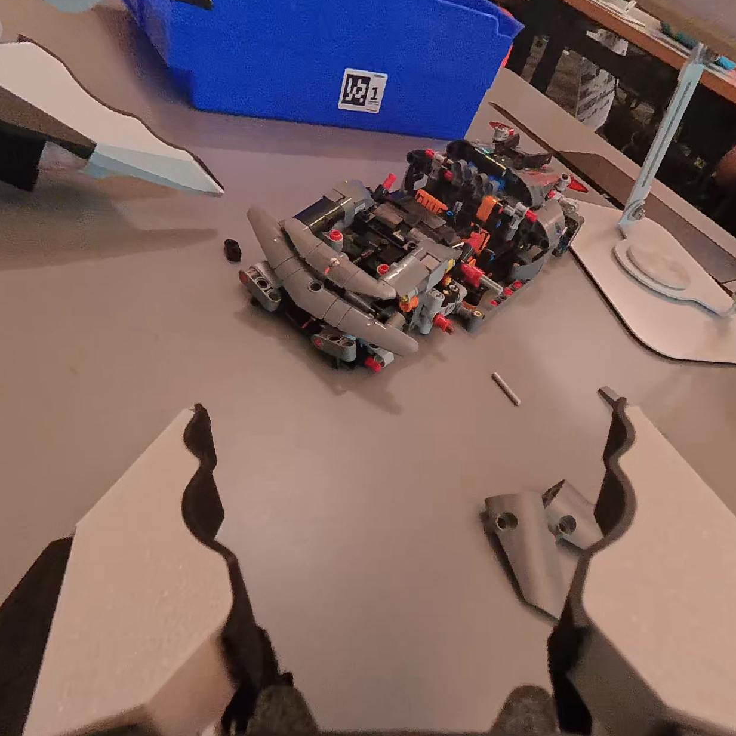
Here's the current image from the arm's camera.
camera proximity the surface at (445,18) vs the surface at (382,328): the surface at (382,328)
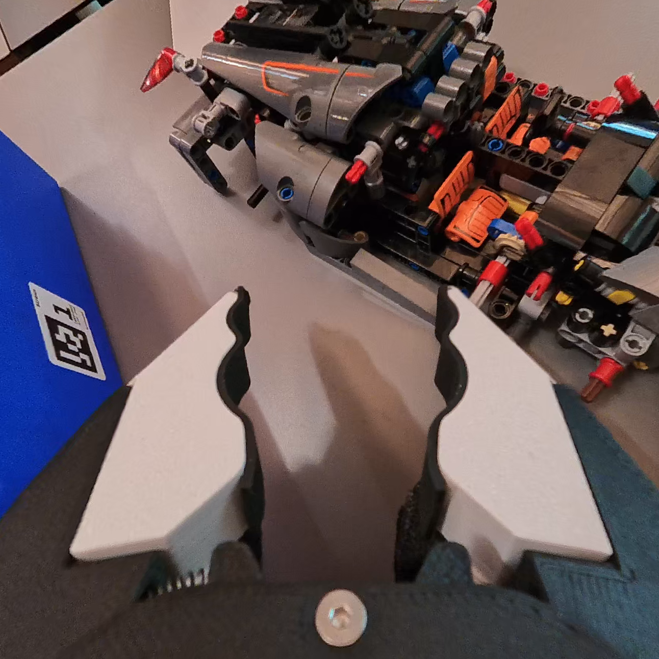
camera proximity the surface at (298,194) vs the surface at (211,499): the surface at (211,499)
